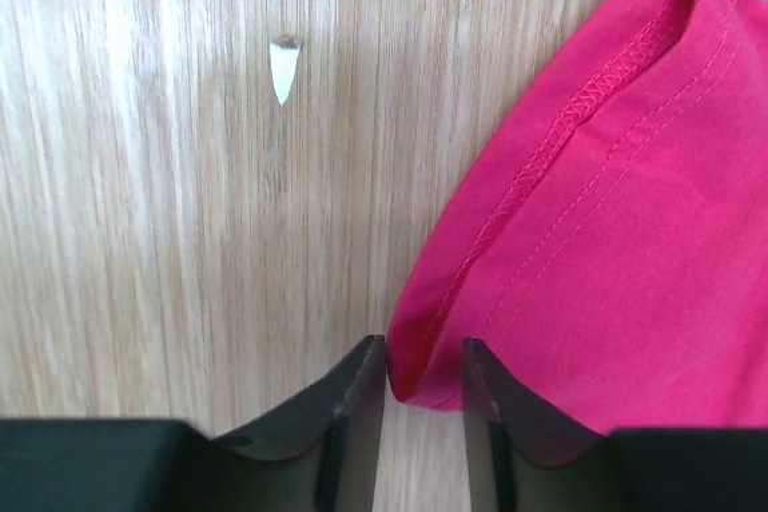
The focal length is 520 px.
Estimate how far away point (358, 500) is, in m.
0.098
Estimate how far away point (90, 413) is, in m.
0.141
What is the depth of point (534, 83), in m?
0.142
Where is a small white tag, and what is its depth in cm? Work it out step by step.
Position in the image: (286, 47)
Opposite edges: (285, 36), (285, 99)
Size in the image = 99 - 36 = 63 px
True size ≈ 1.4 cm
Distance from the camera = focal length * true size / size in the image = 520 * 1.4 / 63 = 11.6 cm
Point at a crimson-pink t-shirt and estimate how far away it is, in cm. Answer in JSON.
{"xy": [643, 242], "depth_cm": 16.6}
